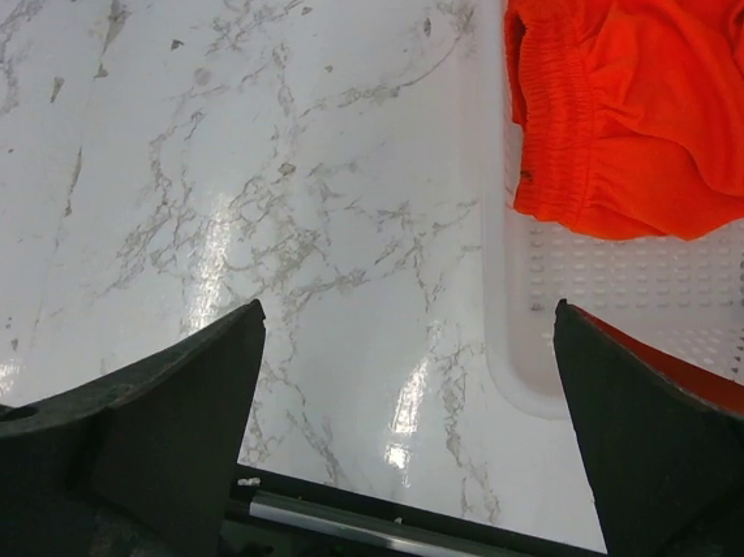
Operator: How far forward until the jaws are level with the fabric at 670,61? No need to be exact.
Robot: 21 centimeters.
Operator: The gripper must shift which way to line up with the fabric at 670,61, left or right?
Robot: Right.
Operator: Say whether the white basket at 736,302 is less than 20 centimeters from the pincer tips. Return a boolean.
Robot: False
